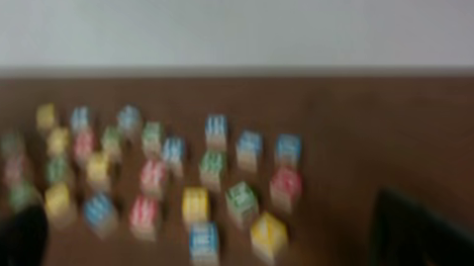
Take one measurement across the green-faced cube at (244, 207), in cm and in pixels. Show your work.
Physical span ≈ 4.5 cm
Opposite edges: (231, 187), (252, 219)
Span in the image = √((252 - 231)² + (219 - 187)²) = 38 px
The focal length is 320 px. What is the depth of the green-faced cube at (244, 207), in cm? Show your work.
Depth = focal length × physical span / span in the image = 320 × 4.5 / 38 = 37.9 cm
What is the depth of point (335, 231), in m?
0.372
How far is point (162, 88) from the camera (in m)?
0.636
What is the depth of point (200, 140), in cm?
51.7
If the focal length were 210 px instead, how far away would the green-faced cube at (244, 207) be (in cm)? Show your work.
Depth = focal length × physical span / span in the image = 210 × 4.5 / 38 = 24.9 cm
